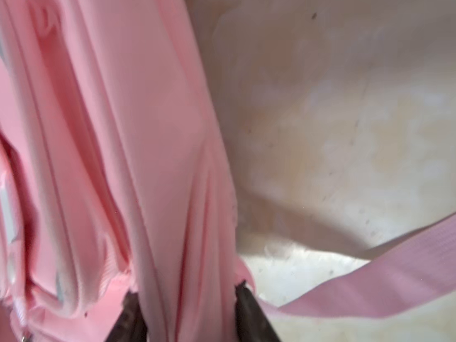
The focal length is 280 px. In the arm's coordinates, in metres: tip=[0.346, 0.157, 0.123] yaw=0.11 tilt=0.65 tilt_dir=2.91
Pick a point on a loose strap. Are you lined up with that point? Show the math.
Loose strap: pixel (446, 244)
Where the gripper would land, going straight down: (192, 308)
Offset right in the picture ≈ 0.076 m
Offset up in the picture ≈ -0.003 m
Picture right, in the arm's axes = (cos(yaw), sin(yaw)) = (cos(0.11), sin(0.11)) = (0.994, 0.110)
Picture up, in the arm's axes = (-sin(yaw), cos(yaw)) = (-0.110, 0.994)
Move = offset right × picture right + offset up × picture up = 0.076 × (0.994, 0.110) + (-0.003) × (-0.110, 0.994) = (0.076, 0.005) m
Goal = tip + move = (0.346, 0.157) + (0.076, 0.005) = (0.422, 0.162) m
Length of the move = √(0.076² + 0.005²) = 0.076 m
Lined up (within 0.02 m)? 0.076 ≥ 0.02, so no
